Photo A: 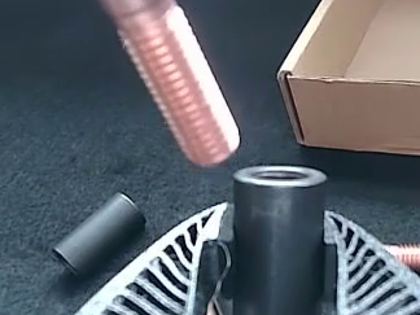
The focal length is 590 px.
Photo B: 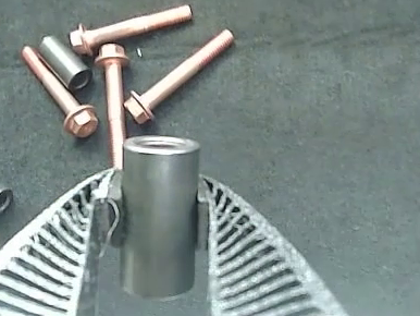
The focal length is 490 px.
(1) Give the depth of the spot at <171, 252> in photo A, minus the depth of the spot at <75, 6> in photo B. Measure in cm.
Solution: -20.9 centimeters
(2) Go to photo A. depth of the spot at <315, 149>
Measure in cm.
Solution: 27.4 centimeters
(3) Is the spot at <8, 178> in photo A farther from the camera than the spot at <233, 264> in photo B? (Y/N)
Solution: Y
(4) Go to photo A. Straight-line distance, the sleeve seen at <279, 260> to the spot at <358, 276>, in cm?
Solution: 1.7 centimeters
